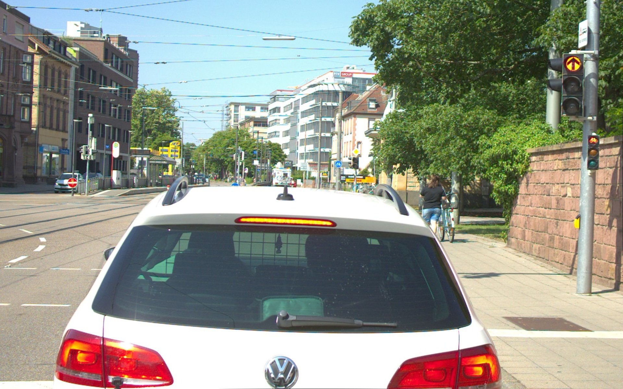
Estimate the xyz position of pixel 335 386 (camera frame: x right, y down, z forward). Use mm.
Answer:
(85, 632, 3601)

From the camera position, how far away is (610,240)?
16.2 metres

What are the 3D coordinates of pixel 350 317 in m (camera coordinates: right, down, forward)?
(0.14, 0.43, 3.75)

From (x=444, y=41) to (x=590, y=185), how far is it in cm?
867

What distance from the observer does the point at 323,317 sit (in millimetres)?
3823

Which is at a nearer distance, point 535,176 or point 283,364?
point 283,364

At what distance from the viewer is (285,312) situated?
362 cm

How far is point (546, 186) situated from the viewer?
2050 cm

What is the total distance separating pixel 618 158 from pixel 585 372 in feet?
26.4

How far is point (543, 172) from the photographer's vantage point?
68.6 ft

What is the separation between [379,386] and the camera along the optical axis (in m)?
3.63

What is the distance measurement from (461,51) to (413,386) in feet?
77.0

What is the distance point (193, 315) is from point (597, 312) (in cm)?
987

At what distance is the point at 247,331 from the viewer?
367cm

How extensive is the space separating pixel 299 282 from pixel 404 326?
0.38m

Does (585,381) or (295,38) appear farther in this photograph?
(295,38)

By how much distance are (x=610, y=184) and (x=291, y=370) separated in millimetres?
13491

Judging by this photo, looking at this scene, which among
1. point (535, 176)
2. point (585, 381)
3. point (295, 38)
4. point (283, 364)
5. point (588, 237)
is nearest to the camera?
point (283, 364)

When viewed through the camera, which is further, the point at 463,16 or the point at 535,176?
the point at 463,16

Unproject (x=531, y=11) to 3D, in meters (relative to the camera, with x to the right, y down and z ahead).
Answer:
(5.13, -4.13, 25.75)

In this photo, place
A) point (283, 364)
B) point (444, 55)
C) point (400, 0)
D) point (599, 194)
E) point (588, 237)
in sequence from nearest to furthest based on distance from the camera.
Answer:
point (283, 364), point (599, 194), point (588, 237), point (444, 55), point (400, 0)

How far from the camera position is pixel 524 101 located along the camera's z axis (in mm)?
40843

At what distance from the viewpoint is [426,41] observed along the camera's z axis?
2639 cm
